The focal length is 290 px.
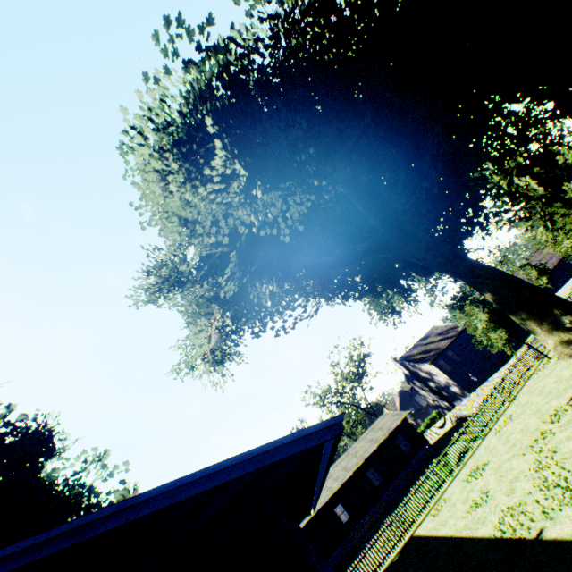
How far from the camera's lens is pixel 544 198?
10.2 metres

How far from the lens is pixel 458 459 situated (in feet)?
63.8

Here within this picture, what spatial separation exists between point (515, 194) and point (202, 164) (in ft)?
43.2

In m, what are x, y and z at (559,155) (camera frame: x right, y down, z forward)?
(8.29, -3.95, 8.68)

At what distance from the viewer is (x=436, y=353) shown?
45.8 meters

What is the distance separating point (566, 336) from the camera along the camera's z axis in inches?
657

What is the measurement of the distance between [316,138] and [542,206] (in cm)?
1319

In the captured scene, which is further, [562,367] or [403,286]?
[403,286]

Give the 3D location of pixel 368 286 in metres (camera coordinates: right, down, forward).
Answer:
(7.66, 0.04, 26.52)

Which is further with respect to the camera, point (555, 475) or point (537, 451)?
point (537, 451)

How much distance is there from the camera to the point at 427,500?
59.5ft

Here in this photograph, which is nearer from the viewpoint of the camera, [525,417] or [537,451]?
[537,451]

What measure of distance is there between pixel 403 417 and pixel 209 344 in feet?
82.1

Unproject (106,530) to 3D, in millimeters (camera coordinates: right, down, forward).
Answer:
(-1974, 2693, 3150)

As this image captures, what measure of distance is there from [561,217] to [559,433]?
8.26m

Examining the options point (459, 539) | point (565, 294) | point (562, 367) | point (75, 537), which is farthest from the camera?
point (565, 294)

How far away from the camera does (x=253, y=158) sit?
46.2 feet

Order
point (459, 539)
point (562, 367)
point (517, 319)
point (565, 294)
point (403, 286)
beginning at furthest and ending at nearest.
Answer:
point (565, 294) → point (403, 286) → point (517, 319) → point (562, 367) → point (459, 539)

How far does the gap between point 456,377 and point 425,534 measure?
3384cm

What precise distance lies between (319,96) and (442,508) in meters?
26.0

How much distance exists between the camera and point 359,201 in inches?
730

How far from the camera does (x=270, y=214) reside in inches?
581

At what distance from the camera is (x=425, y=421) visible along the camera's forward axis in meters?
57.2
